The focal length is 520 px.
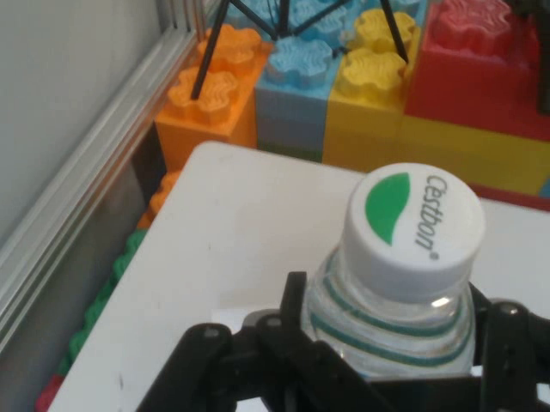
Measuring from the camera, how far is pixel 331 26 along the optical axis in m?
1.06

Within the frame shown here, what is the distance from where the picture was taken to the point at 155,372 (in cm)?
59.4

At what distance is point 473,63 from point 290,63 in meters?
0.33

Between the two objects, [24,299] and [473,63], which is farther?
[473,63]

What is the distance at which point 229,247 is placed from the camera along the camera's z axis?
698 millimetres

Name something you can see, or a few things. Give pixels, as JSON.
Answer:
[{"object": "white Cestbon cap", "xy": [414, 221]}]

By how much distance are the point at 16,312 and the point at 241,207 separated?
323mm

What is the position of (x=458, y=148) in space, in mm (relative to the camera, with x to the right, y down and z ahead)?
(359, -111, 1026)

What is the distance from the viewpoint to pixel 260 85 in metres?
1.02

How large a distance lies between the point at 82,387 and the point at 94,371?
0.066ft

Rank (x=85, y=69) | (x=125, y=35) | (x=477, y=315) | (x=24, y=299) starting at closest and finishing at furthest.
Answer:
(x=477, y=315), (x=24, y=299), (x=85, y=69), (x=125, y=35)

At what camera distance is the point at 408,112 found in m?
0.98

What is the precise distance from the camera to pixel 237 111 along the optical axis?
97.0 cm

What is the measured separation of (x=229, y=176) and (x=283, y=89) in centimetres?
31.7

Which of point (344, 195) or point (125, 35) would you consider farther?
point (125, 35)

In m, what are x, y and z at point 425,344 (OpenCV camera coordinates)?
(0.039, 0.036, 0.136)

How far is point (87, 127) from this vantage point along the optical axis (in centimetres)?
85.1

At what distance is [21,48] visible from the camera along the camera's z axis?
0.66 meters
